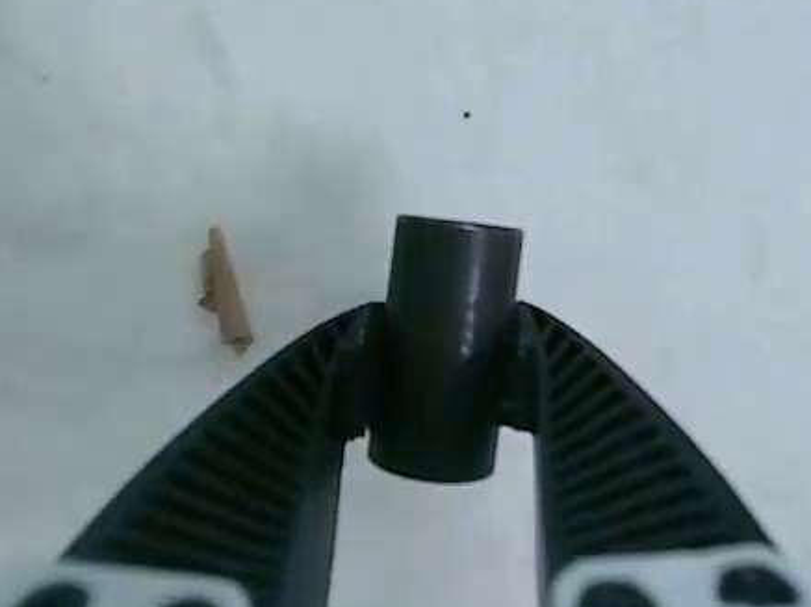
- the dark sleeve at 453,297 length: 3.7 centimetres.
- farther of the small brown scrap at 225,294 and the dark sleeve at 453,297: The small brown scrap.
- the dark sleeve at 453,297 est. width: 1.8 centimetres.
